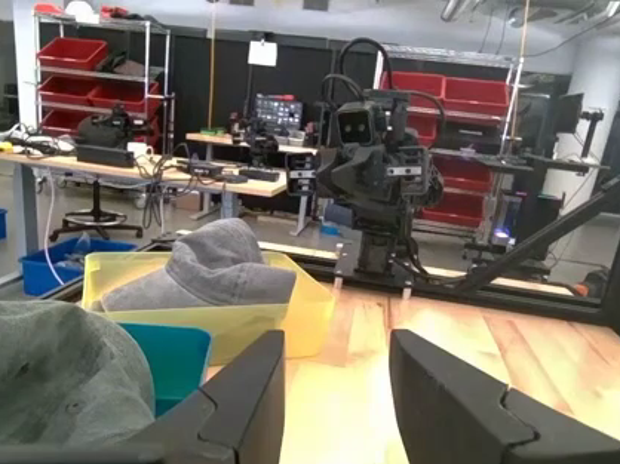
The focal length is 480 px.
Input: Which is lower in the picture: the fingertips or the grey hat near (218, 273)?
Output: The fingertips.
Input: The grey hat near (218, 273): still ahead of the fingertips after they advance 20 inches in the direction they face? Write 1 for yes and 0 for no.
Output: 0
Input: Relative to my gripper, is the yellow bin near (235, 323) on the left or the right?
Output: Left.
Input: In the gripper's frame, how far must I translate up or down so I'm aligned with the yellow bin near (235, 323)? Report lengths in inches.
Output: Down by 6.2 inches.
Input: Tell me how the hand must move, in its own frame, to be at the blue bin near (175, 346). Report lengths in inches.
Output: Left by 4.4 inches, then down by 5.6 inches, then forward by 10.4 inches.
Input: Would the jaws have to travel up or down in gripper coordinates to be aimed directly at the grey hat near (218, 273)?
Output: Down.
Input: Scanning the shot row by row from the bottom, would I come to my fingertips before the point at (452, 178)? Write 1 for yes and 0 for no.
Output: 1.
